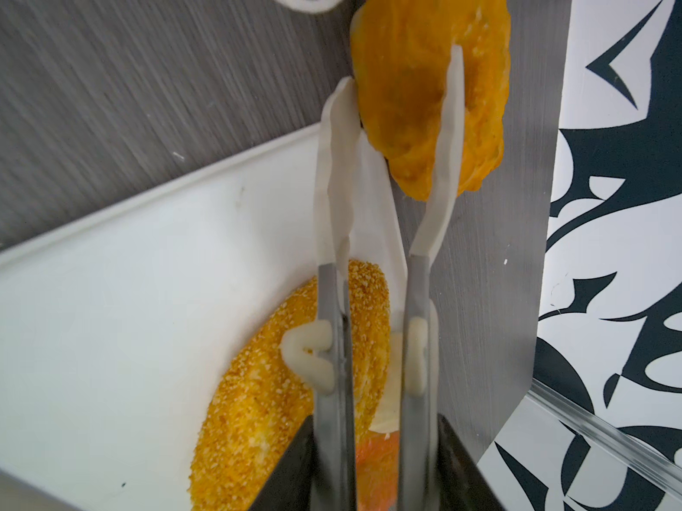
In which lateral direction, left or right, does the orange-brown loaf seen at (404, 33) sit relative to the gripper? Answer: right
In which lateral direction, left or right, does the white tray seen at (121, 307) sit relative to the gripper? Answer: left
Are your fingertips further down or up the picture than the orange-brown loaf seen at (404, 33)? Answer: down
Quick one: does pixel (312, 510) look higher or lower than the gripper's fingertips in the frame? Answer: lower
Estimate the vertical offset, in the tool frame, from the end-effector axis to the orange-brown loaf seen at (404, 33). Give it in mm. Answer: 111 mm up
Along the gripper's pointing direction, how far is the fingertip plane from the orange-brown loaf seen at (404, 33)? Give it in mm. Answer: approximately 79 mm
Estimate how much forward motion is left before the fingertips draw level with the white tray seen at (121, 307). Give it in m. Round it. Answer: approximately 0.04 m
